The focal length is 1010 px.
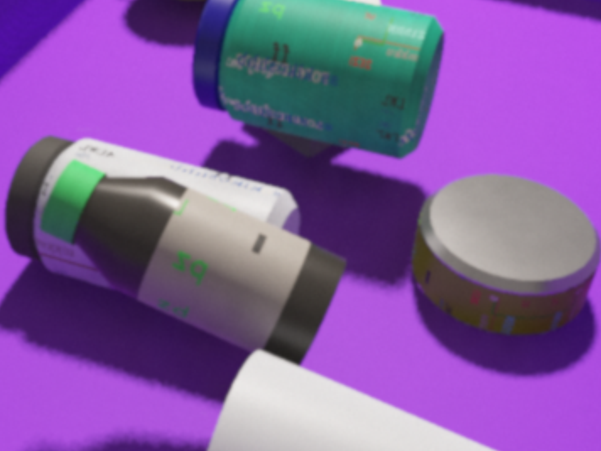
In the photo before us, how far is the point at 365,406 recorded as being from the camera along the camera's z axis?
0.340m

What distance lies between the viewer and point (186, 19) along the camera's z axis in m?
0.671

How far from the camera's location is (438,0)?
0.719 metres

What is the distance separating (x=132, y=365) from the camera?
43.6 centimetres

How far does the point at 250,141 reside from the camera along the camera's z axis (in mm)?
571

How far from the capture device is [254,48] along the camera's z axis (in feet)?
1.605

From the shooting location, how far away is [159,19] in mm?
668

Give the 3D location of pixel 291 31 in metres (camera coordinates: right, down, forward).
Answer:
(-0.005, -0.094, 0.487)

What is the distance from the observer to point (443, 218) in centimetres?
47.5
